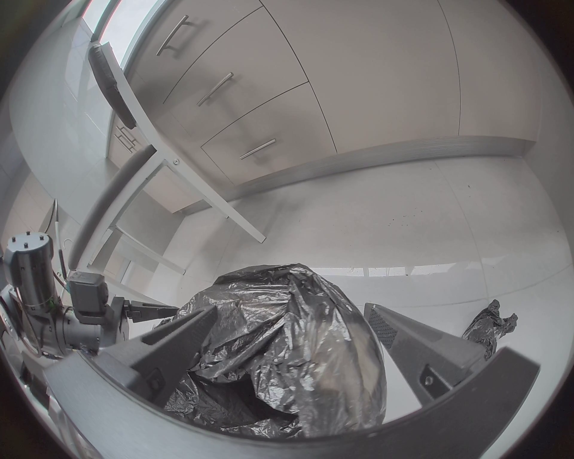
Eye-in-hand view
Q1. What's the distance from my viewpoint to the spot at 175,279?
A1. 0.693 meters.

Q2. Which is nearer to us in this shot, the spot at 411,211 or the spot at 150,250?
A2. The spot at 411,211.

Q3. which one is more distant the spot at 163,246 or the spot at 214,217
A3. The spot at 163,246.

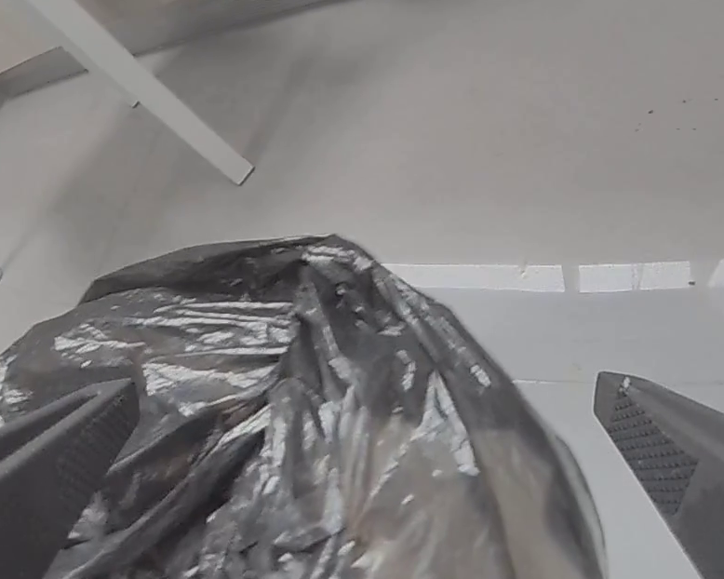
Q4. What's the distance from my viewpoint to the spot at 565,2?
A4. 0.413 meters.

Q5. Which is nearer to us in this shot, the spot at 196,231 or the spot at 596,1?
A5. The spot at 596,1.

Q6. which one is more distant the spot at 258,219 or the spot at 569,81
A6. The spot at 258,219.

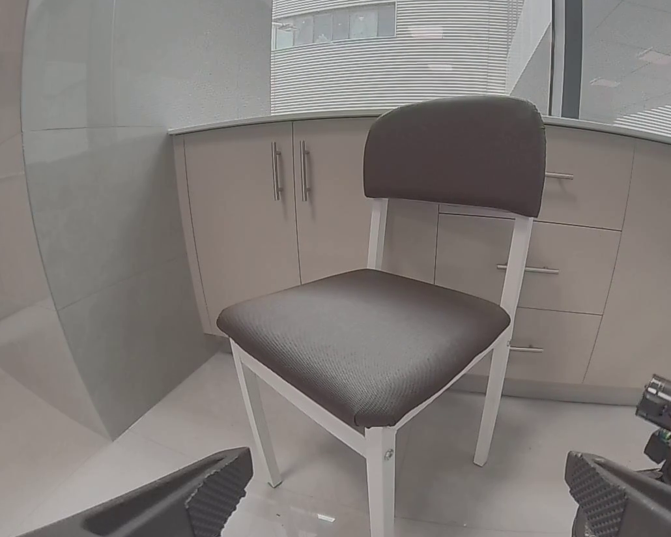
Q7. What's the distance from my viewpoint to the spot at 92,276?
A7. 0.780 meters.

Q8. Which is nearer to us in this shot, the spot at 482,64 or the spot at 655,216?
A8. The spot at 655,216.

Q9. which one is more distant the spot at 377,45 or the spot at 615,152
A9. The spot at 377,45.

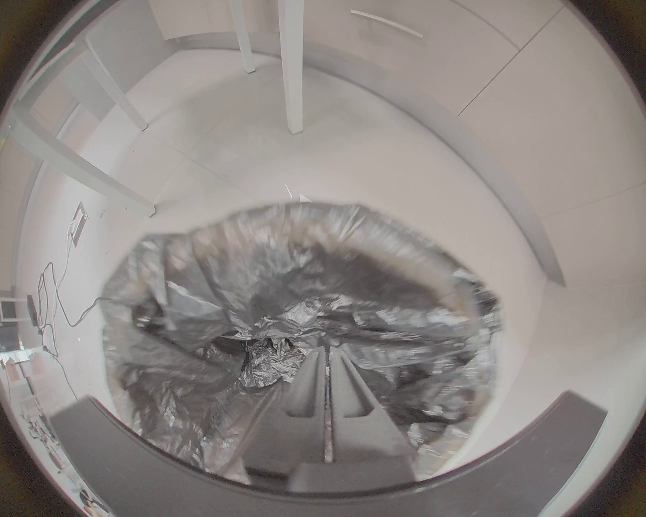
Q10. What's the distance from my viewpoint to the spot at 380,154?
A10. 0.353 meters.

